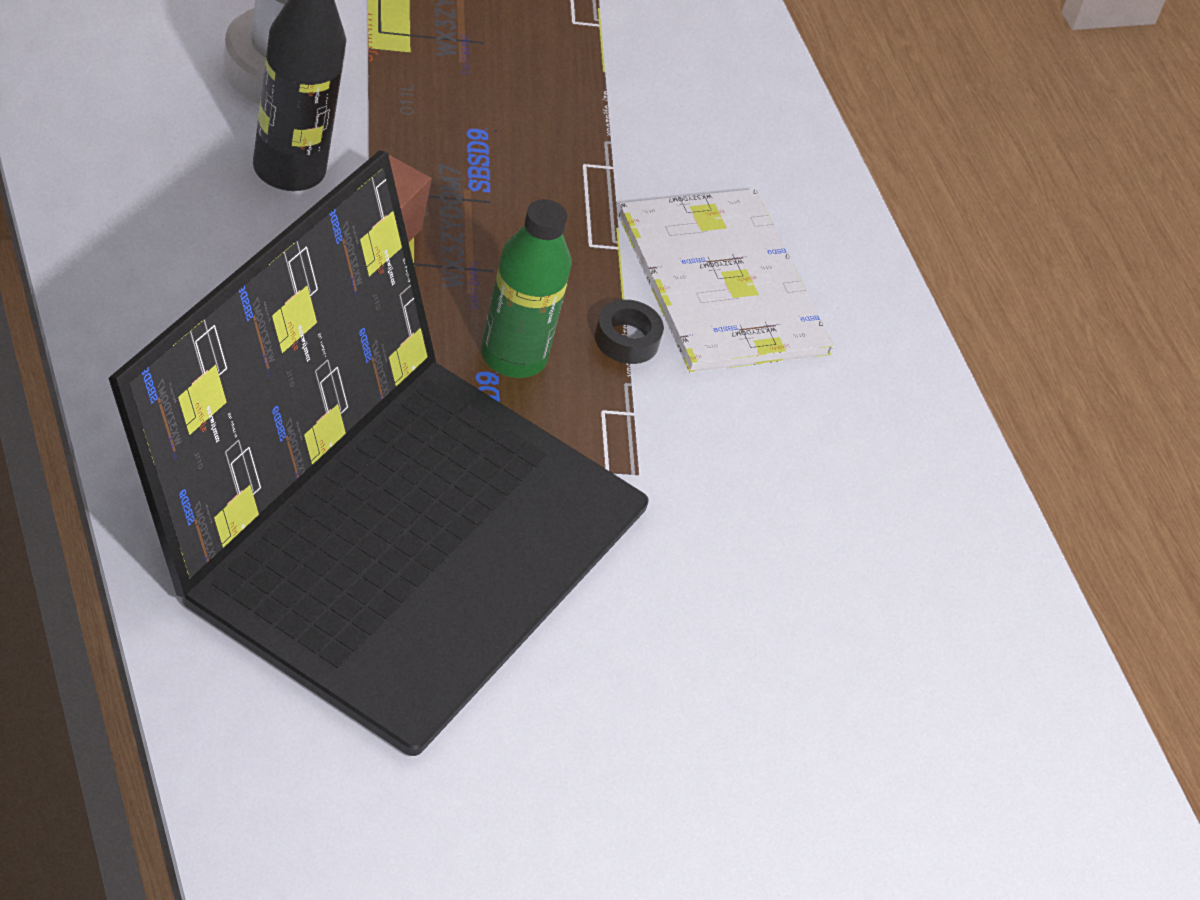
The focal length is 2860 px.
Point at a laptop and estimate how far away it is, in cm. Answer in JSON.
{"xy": [356, 476], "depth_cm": 210.0}
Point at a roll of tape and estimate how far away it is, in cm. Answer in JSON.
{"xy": [624, 344], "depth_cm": 222.9}
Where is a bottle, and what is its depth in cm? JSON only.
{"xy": [528, 293], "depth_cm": 214.1}
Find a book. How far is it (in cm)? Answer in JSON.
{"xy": [724, 280], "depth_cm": 230.9}
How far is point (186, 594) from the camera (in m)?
2.001
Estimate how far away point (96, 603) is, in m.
2.830
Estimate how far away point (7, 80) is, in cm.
232.6
